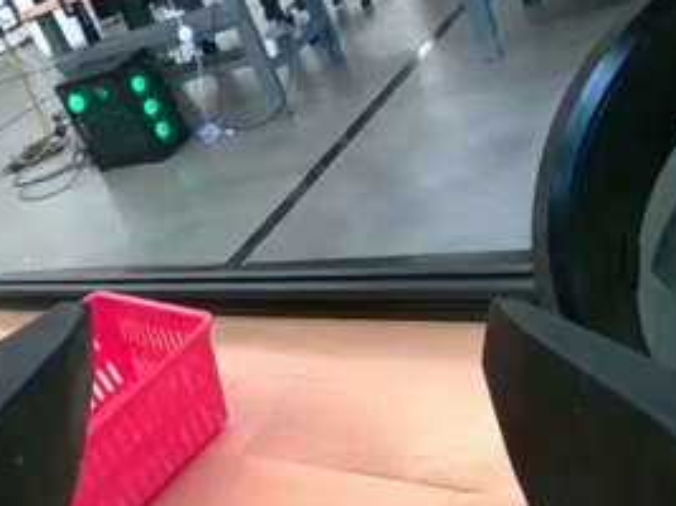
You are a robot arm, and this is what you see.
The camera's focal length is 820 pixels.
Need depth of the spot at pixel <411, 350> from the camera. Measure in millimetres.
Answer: Depth: 408 mm.
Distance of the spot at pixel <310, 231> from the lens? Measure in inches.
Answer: Roughly 99.6 in.
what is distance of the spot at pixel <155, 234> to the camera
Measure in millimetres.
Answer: The spot at pixel <155, 234> sits about 2976 mm away.
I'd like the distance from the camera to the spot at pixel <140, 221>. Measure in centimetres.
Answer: About 313.1 cm.
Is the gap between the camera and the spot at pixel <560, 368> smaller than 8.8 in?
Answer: Yes.
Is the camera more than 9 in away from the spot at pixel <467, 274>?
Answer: Yes.
